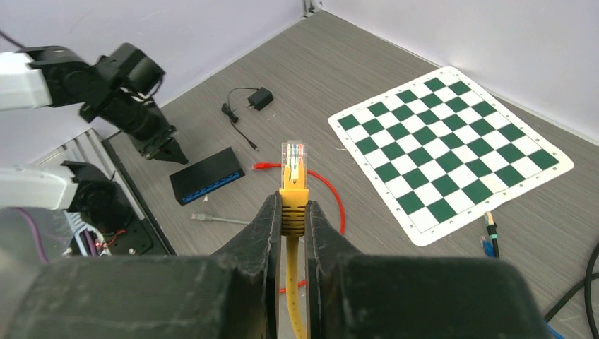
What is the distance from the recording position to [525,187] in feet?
1.74

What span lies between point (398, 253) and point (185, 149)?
19.60 inches

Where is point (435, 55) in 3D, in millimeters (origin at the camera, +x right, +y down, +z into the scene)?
(323, -277, 730)

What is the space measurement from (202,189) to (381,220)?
34.5 centimetres

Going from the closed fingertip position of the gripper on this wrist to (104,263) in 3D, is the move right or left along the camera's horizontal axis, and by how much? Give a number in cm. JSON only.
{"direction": "left", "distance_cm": 1.9}

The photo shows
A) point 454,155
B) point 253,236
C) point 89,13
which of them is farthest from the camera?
point 89,13

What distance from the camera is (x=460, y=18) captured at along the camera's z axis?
0.63m

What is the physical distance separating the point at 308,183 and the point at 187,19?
0.53m

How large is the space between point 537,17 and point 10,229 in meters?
1.10

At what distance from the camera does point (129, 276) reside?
0.108ft

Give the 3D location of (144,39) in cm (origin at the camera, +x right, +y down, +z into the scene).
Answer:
(-37.7, -31.6, 72.8)

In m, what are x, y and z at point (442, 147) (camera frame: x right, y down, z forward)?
(0.277, -0.044, 0.596)

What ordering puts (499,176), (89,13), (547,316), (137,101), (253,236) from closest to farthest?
1. (253,236)
2. (547,316)
3. (137,101)
4. (499,176)
5. (89,13)

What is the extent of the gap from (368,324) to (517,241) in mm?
576

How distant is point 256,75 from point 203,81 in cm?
14.8

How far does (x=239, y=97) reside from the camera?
75.9 cm

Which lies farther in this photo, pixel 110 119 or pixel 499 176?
pixel 499 176

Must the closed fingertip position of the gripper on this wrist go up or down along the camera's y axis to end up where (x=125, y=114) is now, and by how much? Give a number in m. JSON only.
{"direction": "up", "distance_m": 0.106}

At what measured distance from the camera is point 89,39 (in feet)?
2.16

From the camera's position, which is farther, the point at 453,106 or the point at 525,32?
the point at 453,106

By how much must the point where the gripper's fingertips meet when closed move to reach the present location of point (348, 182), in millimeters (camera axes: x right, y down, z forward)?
(93, 6, 436)

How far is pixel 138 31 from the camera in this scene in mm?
709

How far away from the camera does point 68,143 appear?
75.0 centimetres

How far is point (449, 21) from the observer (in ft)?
2.14

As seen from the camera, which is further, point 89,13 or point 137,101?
point 89,13

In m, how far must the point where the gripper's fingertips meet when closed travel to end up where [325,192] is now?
0.43

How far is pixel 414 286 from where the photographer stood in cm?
3.2
